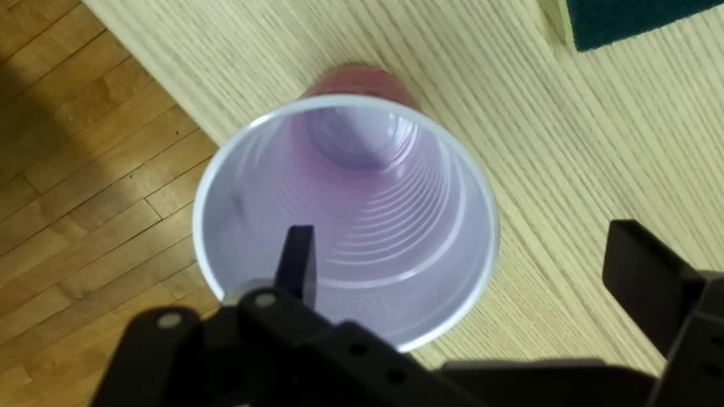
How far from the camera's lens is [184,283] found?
3.828 feet

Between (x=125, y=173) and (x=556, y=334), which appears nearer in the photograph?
(x=556, y=334)

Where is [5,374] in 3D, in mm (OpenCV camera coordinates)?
(-852, 410, 1302)

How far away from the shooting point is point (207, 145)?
3.386 ft

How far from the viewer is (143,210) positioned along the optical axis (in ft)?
3.582

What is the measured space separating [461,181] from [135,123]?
0.953 meters

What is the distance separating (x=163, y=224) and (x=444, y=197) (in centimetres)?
99.8

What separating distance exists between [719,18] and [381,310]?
20.3cm

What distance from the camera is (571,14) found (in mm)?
235

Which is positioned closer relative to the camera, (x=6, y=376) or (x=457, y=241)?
(x=457, y=241)

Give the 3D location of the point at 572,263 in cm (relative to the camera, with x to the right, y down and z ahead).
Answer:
(11.6, 3.3, 30.2)

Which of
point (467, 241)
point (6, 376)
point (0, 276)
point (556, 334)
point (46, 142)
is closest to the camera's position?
point (467, 241)

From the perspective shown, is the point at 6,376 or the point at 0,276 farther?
the point at 6,376

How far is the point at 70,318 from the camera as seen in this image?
1.219 m

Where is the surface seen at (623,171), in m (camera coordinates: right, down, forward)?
(0.133, -0.016, 0.278)

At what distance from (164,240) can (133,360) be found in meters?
1.089

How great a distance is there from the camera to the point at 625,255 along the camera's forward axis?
0.488 feet

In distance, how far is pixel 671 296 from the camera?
12.8cm

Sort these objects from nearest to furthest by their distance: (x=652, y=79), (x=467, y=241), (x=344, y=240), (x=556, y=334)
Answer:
(x=467, y=241)
(x=344, y=240)
(x=652, y=79)
(x=556, y=334)

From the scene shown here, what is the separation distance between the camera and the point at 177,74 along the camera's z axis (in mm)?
261

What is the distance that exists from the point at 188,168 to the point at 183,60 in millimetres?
829

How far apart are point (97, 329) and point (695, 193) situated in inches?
49.50

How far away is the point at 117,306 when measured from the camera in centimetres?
119.9
